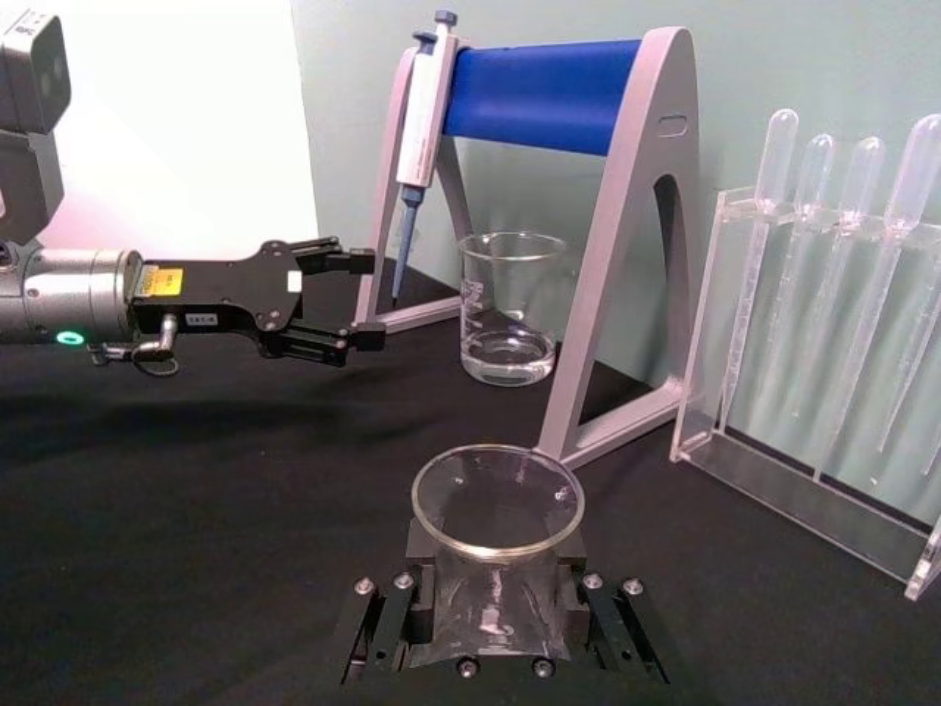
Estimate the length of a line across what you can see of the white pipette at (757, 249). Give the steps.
Actual span: about 21.1 cm
Edge pixels: (722, 429), (786, 108)
Span in the image = sqrt((786 - 722)^2 + (429 - 108)^2) = 327 px
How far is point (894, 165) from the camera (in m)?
0.283
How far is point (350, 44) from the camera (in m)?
0.801
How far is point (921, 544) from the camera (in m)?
0.332
